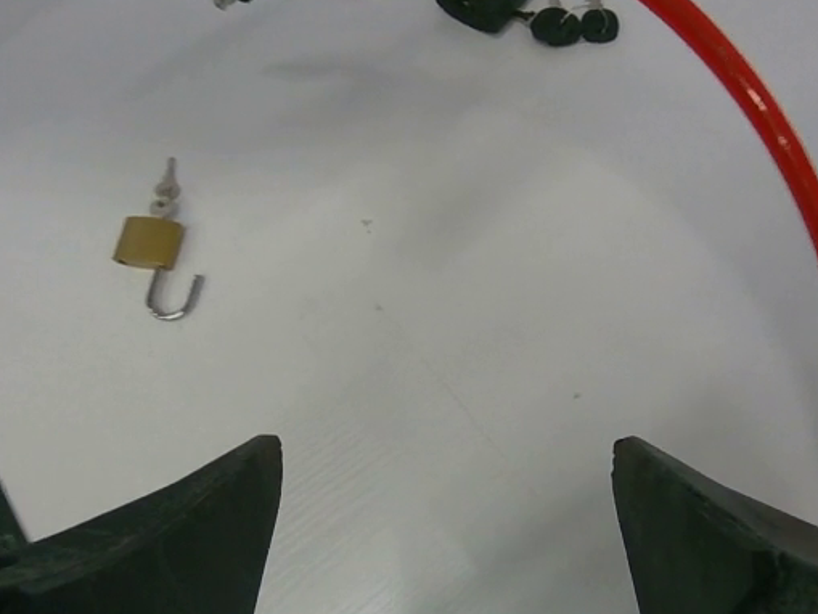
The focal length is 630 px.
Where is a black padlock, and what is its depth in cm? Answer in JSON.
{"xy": [481, 5], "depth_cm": 43.1}
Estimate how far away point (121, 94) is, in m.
0.453
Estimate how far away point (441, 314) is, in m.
0.378
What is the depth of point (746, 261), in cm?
37.6
